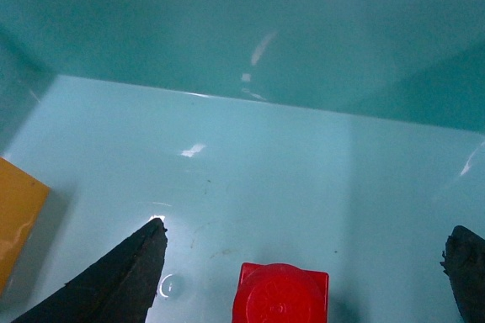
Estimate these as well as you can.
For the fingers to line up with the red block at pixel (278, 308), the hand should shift 0.8 centimetres left.
